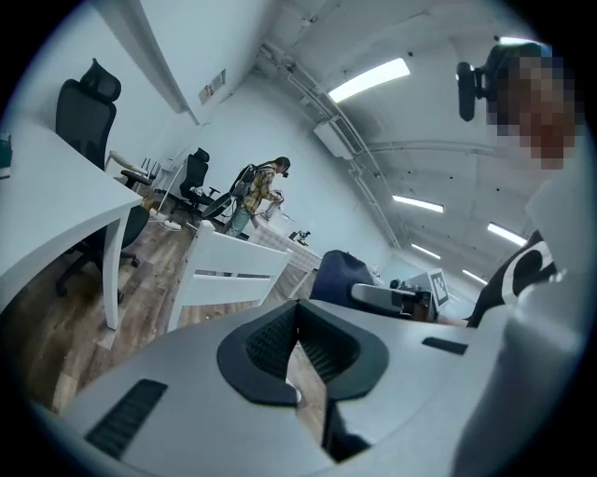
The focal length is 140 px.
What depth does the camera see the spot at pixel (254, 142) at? about 230.0 cm
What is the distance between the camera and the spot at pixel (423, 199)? about 307.1 cm
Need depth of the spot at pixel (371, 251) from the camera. about 516.0 cm
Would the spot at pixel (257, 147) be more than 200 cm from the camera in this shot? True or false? true
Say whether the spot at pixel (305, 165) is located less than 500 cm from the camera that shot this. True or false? true
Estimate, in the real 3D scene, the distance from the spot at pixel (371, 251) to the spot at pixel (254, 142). about 528.9 cm
